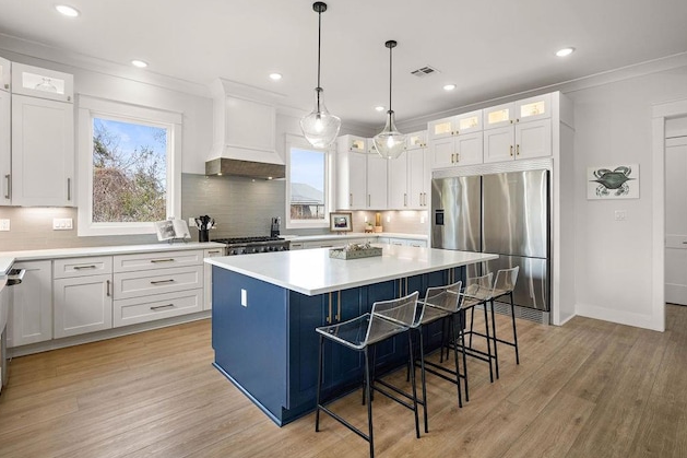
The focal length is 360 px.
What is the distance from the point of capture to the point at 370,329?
192 cm

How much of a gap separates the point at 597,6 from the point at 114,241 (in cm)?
503

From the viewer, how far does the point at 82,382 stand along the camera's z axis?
8.91ft

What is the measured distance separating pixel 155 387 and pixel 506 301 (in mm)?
3836

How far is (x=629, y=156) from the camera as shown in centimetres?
402

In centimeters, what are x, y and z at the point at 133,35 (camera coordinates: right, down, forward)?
(-189, -174, 328)

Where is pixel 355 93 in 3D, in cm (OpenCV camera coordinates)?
(16, -181, 484)

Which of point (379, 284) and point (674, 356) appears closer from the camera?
point (379, 284)

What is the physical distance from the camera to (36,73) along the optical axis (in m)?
3.31

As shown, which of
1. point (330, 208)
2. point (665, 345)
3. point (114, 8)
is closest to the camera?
point (114, 8)

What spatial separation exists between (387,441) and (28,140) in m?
3.88

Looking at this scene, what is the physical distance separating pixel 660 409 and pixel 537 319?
184 centimetres

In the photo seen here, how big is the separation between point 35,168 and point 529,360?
187 inches

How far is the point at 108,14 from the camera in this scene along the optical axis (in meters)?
2.94

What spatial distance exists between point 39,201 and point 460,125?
4.81 metres

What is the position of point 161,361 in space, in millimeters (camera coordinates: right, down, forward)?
(-1551, 1124, 3094)

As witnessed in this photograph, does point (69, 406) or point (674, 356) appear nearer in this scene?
point (69, 406)

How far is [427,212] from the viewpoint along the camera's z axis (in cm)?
547

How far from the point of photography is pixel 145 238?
4278 millimetres

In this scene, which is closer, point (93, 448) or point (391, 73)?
point (93, 448)

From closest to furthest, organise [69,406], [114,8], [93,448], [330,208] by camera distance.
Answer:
[93,448]
[69,406]
[114,8]
[330,208]

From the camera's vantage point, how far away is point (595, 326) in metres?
4.03

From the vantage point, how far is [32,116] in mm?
3292
